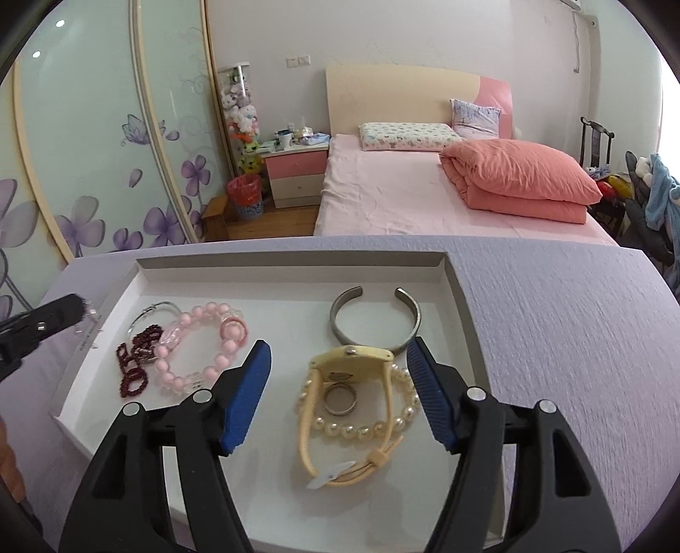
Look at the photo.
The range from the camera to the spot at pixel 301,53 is 5 feet.
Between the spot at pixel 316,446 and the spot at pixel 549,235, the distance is 4 feet.
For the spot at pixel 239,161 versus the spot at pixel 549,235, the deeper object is the spot at pixel 239,161.
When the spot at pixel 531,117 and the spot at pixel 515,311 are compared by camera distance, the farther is the spot at pixel 531,117.
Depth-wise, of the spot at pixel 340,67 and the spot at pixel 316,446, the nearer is the spot at pixel 316,446.
